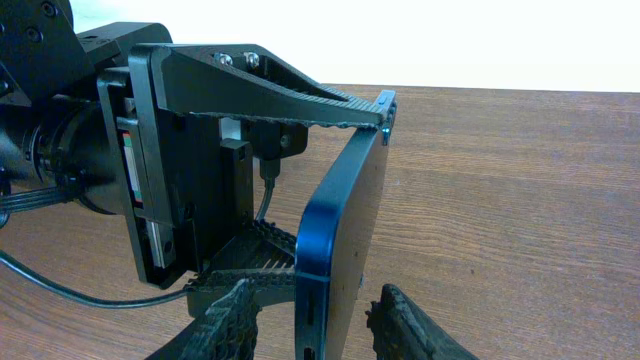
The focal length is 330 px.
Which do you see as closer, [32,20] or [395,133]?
[32,20]

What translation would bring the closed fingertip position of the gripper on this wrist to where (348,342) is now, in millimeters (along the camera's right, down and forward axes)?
(31, 124, 219)

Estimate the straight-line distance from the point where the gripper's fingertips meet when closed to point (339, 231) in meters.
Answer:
0.03

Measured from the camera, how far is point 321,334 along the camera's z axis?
3.38 inches

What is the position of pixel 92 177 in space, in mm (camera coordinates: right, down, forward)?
(-103, -1, 148)

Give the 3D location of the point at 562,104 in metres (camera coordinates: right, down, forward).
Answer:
(0.321, -0.097, 0.420)

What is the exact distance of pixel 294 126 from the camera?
0.23 m

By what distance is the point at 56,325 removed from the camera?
378 millimetres

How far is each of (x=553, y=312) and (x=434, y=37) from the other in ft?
1.10

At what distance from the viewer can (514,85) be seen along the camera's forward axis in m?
0.44

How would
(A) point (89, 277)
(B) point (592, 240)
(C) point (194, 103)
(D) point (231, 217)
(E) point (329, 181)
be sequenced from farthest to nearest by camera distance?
(A) point (89, 277)
(B) point (592, 240)
(D) point (231, 217)
(C) point (194, 103)
(E) point (329, 181)

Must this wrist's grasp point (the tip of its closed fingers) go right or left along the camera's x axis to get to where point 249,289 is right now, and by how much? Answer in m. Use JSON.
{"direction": "left", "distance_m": 0.019}

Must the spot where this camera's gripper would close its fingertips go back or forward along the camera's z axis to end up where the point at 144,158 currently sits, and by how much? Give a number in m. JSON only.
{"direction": "forward", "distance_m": 0.031}

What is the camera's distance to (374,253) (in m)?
0.36

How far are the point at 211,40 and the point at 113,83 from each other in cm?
43.3

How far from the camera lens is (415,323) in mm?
67

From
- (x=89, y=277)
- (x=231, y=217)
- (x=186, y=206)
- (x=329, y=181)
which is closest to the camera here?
(x=329, y=181)

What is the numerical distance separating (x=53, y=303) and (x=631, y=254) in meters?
0.64

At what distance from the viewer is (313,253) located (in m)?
0.08

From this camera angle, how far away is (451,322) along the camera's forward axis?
308 millimetres

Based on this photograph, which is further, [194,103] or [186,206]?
[186,206]

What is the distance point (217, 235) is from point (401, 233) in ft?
0.80

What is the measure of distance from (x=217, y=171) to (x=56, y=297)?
0.39 metres

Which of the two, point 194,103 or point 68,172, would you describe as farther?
point 68,172

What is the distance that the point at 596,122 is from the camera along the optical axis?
15.64 inches

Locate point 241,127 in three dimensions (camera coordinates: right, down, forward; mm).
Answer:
(-47, -32, 203)

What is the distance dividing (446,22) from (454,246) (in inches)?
10.57
